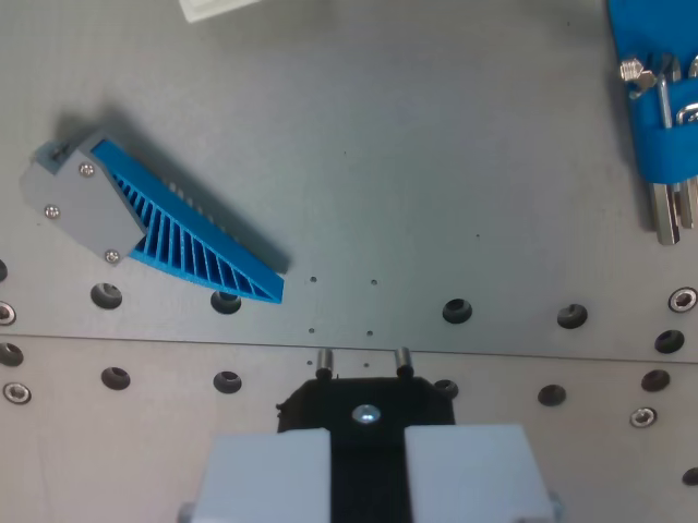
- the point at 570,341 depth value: 41.8 centimeters
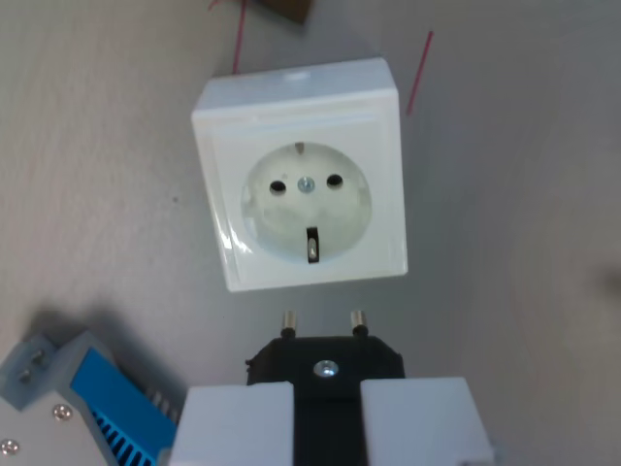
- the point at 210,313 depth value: 25.6 centimeters
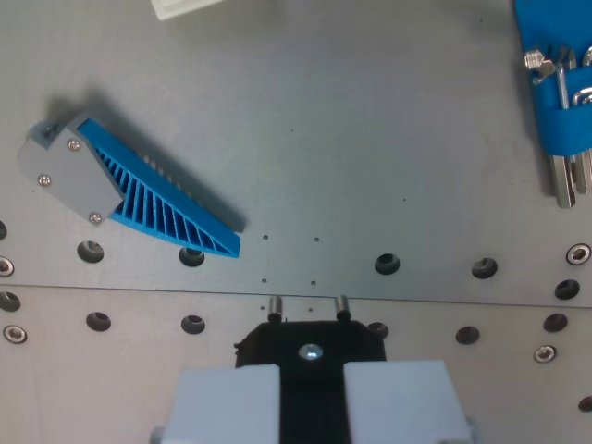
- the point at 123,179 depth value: 33.8 centimeters
